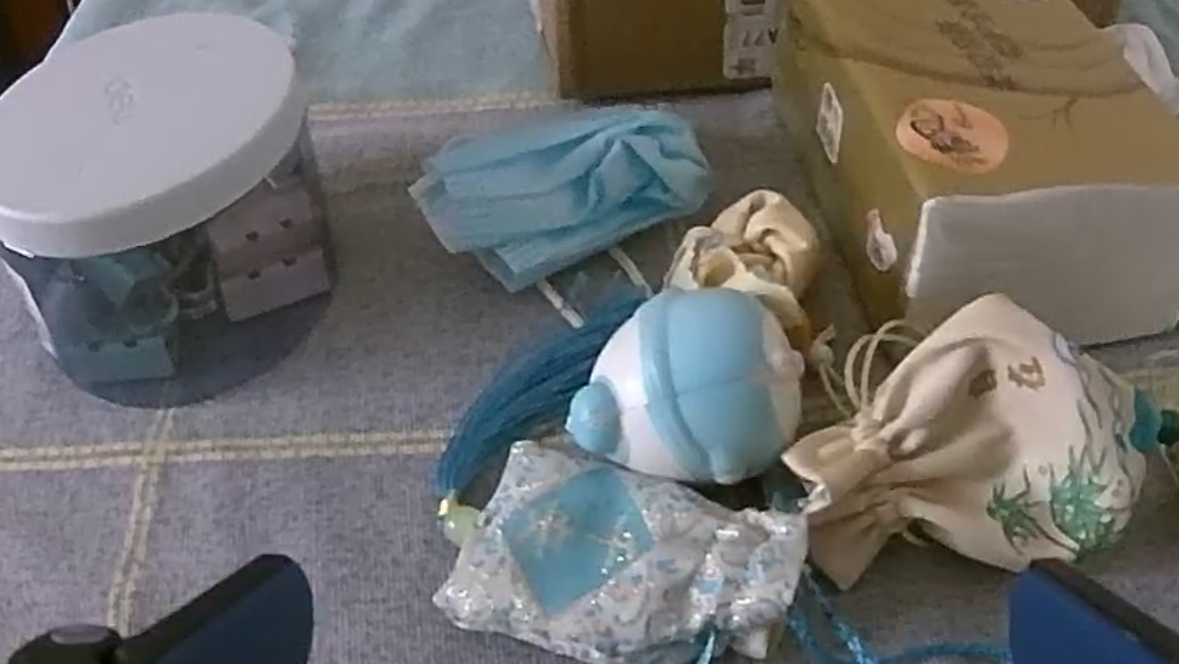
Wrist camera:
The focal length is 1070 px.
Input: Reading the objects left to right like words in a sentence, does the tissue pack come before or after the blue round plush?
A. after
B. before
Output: A
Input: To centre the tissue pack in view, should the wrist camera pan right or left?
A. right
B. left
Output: A
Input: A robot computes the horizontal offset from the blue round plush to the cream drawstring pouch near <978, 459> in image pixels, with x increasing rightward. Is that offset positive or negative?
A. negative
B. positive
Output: B
